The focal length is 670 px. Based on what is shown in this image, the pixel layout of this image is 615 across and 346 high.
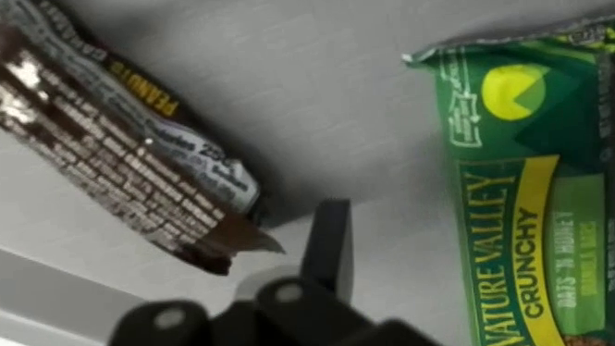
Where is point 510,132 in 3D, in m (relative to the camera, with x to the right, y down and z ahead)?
(0.048, -0.009, 0.154)

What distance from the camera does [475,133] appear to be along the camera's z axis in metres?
0.156

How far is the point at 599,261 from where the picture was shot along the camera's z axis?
0.554 feet

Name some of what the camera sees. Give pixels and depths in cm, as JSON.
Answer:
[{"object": "green Nature Valley bar", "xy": [521, 127], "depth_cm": 15.3}]

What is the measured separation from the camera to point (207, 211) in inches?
6.71

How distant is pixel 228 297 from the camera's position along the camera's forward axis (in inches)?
8.80

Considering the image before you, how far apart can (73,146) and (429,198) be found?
0.094 metres

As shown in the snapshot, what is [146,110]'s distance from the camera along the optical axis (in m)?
0.178

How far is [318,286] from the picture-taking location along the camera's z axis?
0.116m

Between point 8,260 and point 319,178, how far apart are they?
102 millimetres

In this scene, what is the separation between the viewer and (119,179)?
16.7 cm

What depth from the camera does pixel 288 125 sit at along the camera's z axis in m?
0.188

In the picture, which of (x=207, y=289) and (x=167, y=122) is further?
(x=207, y=289)

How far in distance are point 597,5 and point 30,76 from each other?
133 millimetres

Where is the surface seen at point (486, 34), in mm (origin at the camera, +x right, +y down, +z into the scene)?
(45, -35, 165)

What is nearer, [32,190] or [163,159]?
[163,159]

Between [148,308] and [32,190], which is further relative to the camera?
[32,190]
